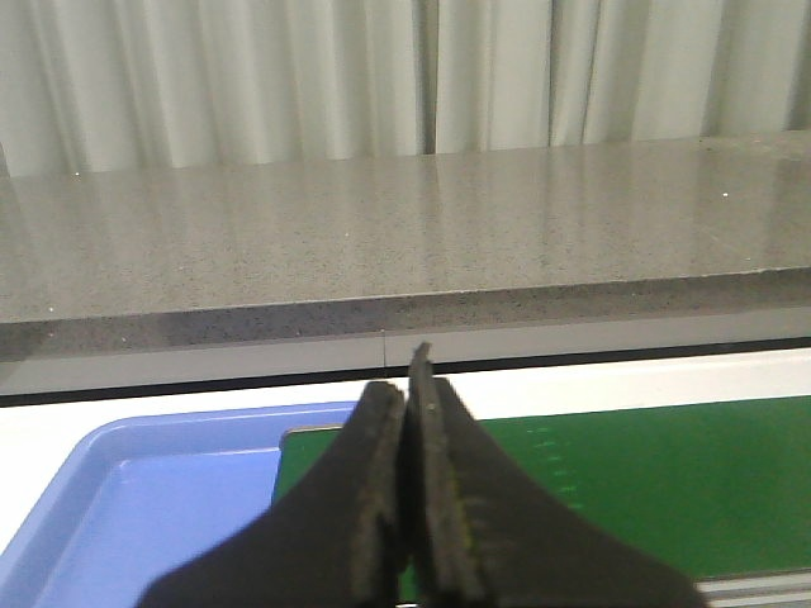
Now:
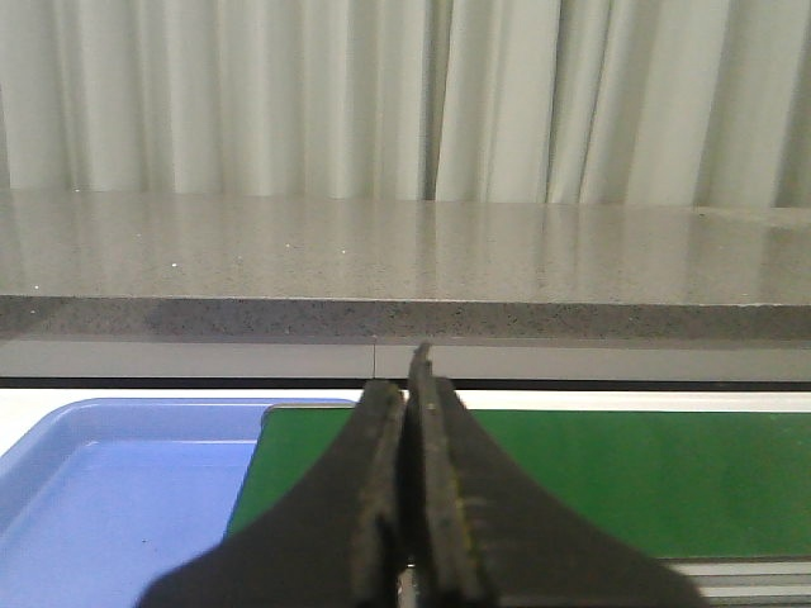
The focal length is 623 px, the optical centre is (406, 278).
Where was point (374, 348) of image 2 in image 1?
[383, 340]
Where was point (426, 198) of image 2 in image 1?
[426, 151]
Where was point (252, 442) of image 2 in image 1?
[275, 449]
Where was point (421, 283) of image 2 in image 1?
[425, 270]
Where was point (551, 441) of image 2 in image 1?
[556, 450]
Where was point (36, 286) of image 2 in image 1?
[50, 308]
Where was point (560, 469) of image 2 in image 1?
[565, 483]
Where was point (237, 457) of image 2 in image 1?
[264, 467]
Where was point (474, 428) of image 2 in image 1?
on the gripper
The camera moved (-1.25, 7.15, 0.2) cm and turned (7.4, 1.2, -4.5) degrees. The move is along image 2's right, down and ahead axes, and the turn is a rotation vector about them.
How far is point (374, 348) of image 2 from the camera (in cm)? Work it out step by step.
Same point in image 1: (383, 340)
Lens distortion: small
With the camera's turn undone = (383, 340) rotated by (-7.4, -1.2, 4.5) degrees = (361, 420)
Shift in y = 420 − 348 = 72 px
Pixels from centre = 420 − 278 = 142 px
Depth = (focal length × move down − pixels from centre × move ahead) / shift = (623 × 7.15 − 142 × 0.2) / 72 = (4454.45 − 28.4) / 72 = 4426.05 / 72 = 61.5 cm
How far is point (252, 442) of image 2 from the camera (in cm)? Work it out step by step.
Same point in image 1: (275, 449)
Lens distortion: small
With the camera's turn undone = (275, 449) rotated by (-7.4, -1.2, 4.5) degrees = (238, 528)
Shift in y = 528 − 442 = 86 px
Pixels from centre = 528 − 278 = 250 px
Depth = (focal length × move down − pixels from centre × move ahead) / shift = (623 × 7.15 − 250 × 0.2) / 86 = (4454.45 − 50) / 86 = 4404.45 / 86 = 51.2 cm
